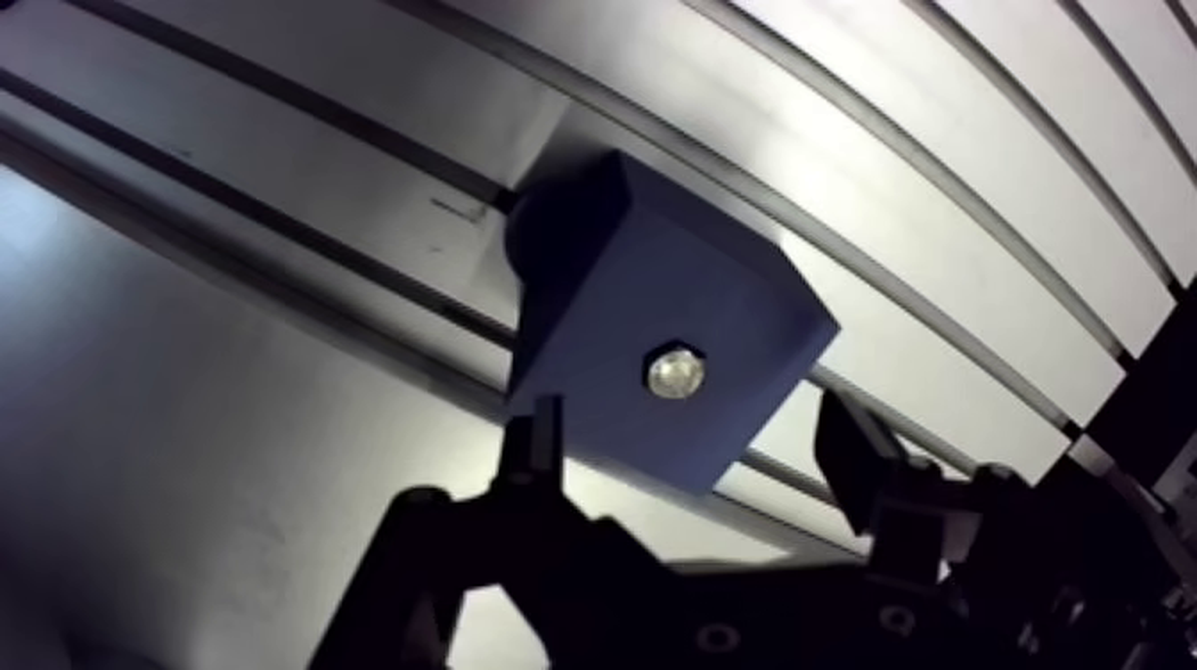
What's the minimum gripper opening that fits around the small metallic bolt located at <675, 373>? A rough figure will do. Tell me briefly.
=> Around 17 millimetres, I'd say.
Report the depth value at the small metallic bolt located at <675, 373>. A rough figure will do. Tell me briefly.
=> Somewhere near 197 millimetres.
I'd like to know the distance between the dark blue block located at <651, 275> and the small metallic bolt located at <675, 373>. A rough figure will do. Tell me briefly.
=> Approximately 31 millimetres.
